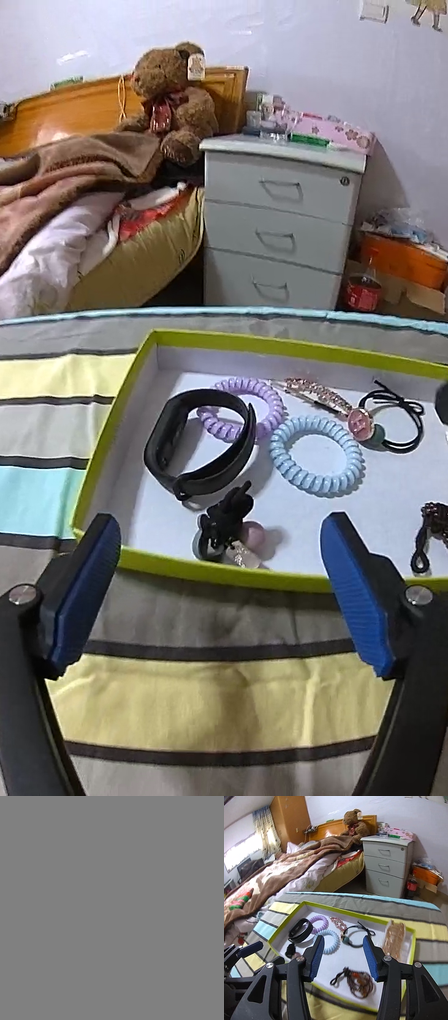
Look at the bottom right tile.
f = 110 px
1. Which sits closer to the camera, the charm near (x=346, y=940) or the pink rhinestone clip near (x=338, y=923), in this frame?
charm
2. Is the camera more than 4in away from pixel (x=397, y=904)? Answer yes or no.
yes
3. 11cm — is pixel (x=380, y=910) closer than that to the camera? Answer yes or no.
no
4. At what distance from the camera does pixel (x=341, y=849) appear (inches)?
33.6
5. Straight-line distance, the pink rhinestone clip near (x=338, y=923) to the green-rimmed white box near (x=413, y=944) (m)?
0.163
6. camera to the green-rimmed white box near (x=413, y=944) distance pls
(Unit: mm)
136
